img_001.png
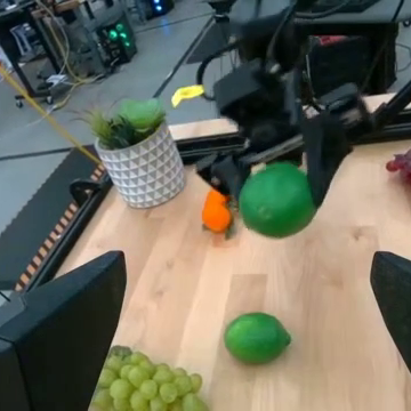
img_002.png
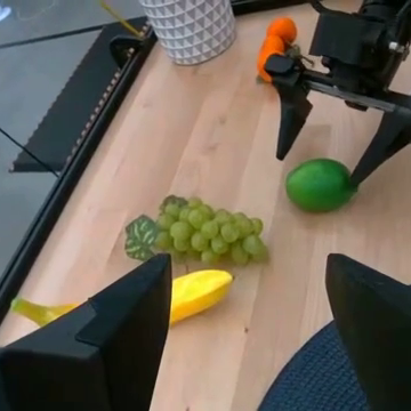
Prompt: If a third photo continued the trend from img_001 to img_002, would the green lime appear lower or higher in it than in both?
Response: higher

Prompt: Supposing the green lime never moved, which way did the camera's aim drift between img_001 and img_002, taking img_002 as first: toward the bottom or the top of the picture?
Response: the top

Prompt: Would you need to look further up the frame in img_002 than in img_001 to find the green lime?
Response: yes

